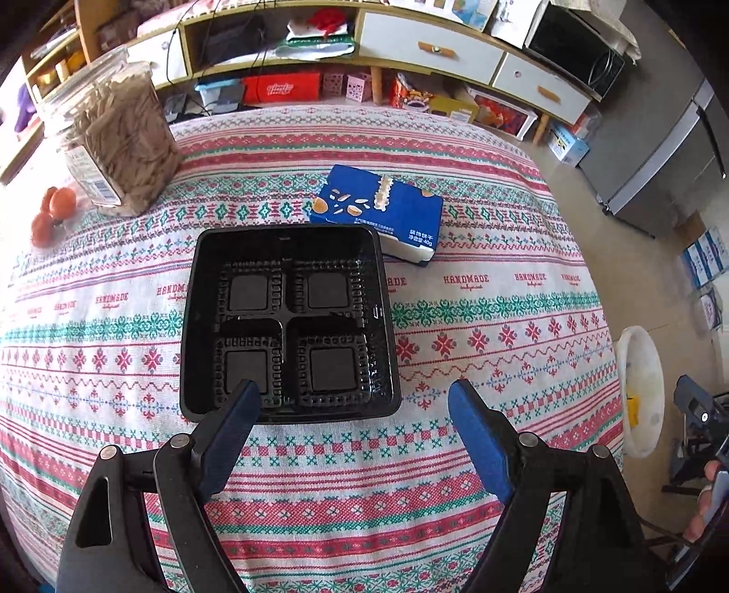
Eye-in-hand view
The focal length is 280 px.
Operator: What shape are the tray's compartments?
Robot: The compartments are roughly square.
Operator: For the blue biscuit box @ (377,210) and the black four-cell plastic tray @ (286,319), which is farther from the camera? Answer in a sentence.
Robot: The blue biscuit box sits farther back.
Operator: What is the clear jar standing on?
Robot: The patterned tablecloth.
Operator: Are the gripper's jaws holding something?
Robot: No, they're empty.
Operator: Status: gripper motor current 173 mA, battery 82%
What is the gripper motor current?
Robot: The gripper motor current is 173 mA.
